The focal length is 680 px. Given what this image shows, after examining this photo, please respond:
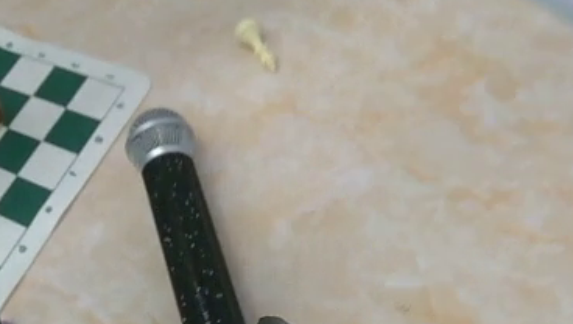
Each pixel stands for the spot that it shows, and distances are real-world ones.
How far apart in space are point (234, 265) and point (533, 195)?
0.209m

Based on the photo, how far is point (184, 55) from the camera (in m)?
0.586

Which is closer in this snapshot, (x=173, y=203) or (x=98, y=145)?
(x=173, y=203)

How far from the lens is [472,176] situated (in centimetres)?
51.0

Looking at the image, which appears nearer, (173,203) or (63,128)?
(173,203)

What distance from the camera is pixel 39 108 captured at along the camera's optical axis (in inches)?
21.91

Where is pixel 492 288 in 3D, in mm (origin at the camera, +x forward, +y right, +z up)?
(460, 129, -83)

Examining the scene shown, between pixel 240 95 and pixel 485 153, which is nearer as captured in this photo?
pixel 485 153

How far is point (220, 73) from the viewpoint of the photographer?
1.877ft

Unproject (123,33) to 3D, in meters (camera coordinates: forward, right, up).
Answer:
(0.604, -0.147, 0.116)

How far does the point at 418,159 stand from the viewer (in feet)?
1.702

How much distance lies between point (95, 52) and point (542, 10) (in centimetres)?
36.8

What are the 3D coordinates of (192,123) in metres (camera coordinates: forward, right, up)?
(0.543, -0.077, 0.031)

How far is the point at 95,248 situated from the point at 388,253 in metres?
0.207

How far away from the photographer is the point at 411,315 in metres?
0.449

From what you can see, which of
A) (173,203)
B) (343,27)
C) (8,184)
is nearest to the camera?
(173,203)

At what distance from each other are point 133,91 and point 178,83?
38 mm

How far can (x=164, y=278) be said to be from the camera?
465 millimetres

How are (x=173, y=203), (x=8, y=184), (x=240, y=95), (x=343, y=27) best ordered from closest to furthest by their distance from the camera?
(x=173, y=203), (x=8, y=184), (x=240, y=95), (x=343, y=27)

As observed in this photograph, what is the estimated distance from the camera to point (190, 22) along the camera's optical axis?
23.97 inches

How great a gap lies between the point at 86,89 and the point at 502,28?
0.339 meters

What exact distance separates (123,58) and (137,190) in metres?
0.140

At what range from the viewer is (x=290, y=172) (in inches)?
20.26
